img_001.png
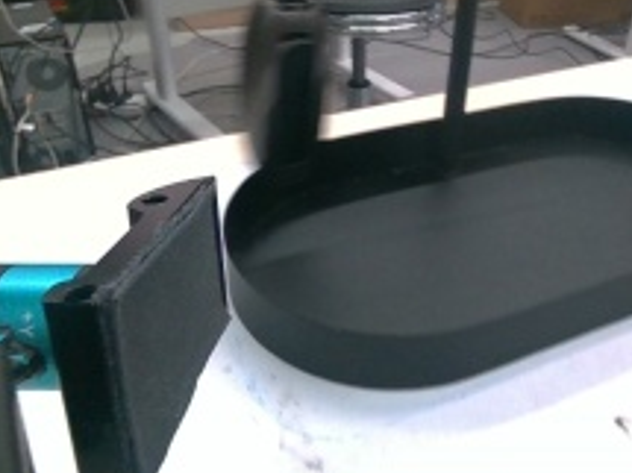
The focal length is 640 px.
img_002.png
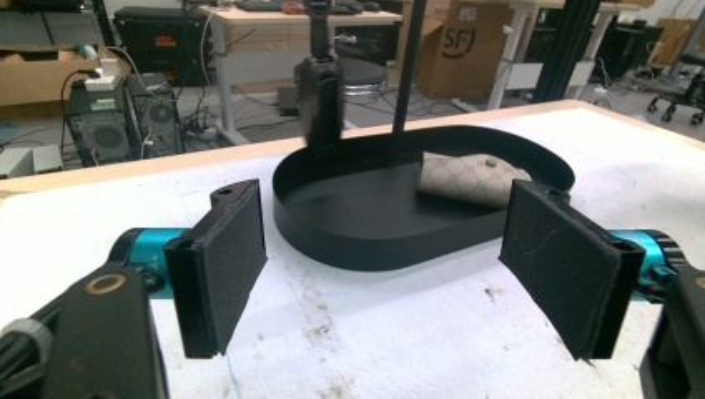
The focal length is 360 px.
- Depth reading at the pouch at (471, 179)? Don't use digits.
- Thirty-two centimetres
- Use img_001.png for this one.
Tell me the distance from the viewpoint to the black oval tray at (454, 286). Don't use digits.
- Thirty centimetres
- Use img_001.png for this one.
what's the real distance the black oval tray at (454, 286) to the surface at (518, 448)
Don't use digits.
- Nine centimetres
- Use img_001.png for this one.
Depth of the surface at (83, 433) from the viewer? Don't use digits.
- Eight centimetres
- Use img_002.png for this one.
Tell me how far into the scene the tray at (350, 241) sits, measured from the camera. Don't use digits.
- Twenty-four centimetres
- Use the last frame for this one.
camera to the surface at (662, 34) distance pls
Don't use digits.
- Three hundred fifty-four centimetres
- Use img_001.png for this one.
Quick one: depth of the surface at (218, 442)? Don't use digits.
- Twenty-four centimetres
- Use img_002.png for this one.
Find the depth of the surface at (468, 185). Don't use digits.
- Thirty-two centimetres
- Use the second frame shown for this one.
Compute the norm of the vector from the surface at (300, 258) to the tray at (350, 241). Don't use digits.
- Five centimetres
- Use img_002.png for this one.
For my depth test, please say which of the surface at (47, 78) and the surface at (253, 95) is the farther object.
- The surface at (253, 95)
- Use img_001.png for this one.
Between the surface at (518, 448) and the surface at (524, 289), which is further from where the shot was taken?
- The surface at (524, 289)
